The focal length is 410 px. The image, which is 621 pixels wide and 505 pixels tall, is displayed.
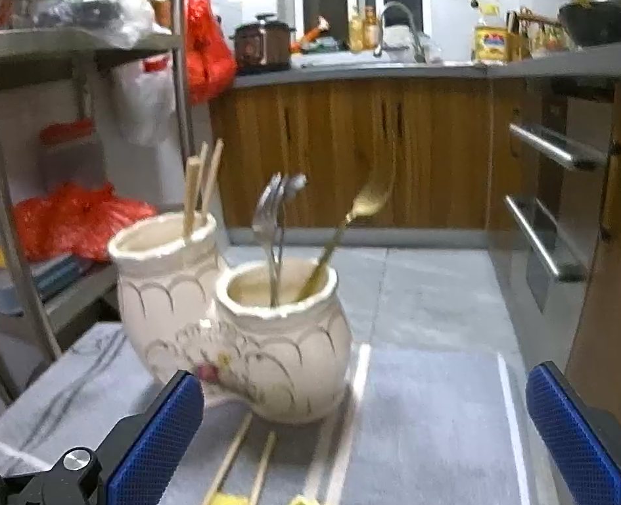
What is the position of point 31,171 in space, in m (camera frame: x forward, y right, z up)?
(0.812, -0.699, 0.197)

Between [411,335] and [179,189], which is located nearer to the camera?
[411,335]

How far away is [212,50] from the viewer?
1.392m

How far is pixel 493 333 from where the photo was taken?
1126 mm

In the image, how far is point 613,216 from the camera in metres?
0.462

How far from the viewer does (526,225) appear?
0.840 metres

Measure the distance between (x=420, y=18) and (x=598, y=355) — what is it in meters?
2.019

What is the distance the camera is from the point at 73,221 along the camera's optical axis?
0.659 meters

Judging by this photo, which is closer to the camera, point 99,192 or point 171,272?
point 171,272

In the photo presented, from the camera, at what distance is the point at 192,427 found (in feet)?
0.338

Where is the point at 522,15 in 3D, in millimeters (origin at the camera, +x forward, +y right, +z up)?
(1028, 663, 792)

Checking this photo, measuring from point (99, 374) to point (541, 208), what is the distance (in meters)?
0.918

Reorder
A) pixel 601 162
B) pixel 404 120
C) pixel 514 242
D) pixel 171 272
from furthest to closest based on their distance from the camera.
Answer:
pixel 404 120, pixel 514 242, pixel 601 162, pixel 171 272

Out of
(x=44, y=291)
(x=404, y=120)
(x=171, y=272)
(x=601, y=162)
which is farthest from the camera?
(x=404, y=120)

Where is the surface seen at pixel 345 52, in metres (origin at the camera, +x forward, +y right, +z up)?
(1.993, 0.164, 1.081)

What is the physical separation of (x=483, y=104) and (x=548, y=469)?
130.9 centimetres

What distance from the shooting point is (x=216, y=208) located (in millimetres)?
1837

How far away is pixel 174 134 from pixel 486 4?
1625mm

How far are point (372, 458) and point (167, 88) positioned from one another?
3.665 ft

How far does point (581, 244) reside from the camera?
0.586 metres

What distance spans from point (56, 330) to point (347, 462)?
1.783 feet

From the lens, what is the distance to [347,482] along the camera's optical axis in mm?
219

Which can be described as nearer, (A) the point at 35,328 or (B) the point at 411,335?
(A) the point at 35,328
